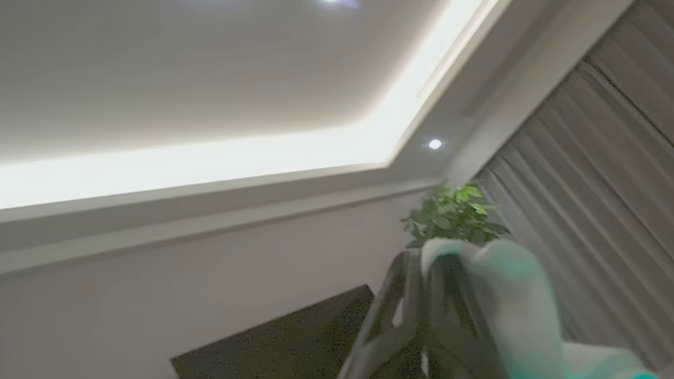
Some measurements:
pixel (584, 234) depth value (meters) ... 3.5
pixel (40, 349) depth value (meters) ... 2.2
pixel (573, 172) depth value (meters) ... 3.5
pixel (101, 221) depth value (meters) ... 2.5
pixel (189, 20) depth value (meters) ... 2.2
